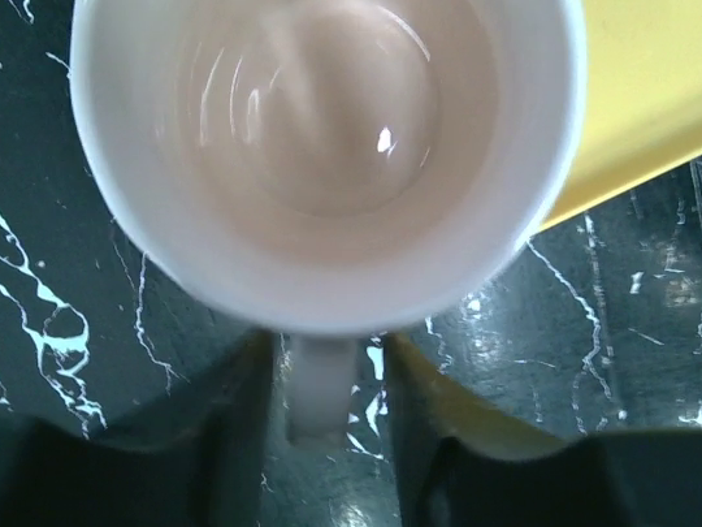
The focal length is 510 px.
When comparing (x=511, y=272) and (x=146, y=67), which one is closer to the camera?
(x=146, y=67)

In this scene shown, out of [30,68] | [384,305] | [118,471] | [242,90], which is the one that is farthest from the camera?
[30,68]

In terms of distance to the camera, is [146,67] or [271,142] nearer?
[146,67]

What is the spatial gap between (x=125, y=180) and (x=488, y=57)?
7.6 cm

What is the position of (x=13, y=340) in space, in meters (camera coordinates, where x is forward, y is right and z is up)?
(0.196, -0.134, -0.030)

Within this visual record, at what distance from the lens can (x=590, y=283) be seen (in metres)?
0.188

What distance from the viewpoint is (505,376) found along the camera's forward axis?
198 mm

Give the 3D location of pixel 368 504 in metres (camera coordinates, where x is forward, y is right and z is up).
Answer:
(0.214, 0.008, -0.103)

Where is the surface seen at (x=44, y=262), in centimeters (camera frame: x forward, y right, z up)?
(18.8, -11.6, 0.1)

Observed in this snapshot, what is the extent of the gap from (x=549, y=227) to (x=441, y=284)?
9.0cm

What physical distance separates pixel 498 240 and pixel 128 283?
0.148 meters

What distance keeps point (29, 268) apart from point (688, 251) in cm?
24.5

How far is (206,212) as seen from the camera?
107 mm

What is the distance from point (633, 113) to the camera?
16.9cm

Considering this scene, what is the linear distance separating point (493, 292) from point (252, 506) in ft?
0.397

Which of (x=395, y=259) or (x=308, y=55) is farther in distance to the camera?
(x=308, y=55)

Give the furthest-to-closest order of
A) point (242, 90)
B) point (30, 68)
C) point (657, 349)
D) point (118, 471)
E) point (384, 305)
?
1. point (657, 349)
2. point (30, 68)
3. point (242, 90)
4. point (384, 305)
5. point (118, 471)

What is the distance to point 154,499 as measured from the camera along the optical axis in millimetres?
50

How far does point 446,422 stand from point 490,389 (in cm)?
12.9

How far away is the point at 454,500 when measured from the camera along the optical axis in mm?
64

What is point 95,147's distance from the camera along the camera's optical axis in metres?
0.087

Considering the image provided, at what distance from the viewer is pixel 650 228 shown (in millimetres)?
182

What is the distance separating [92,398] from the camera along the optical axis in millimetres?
202
